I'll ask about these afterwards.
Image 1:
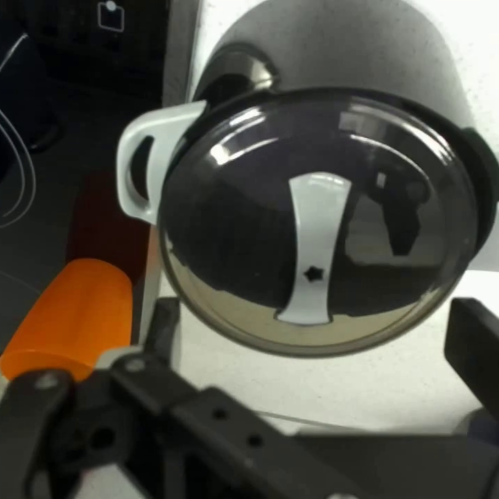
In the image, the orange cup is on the left.
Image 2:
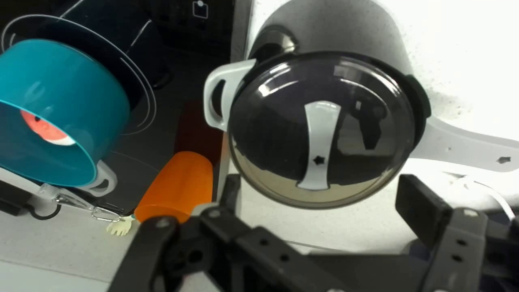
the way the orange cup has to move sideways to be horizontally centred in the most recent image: right.
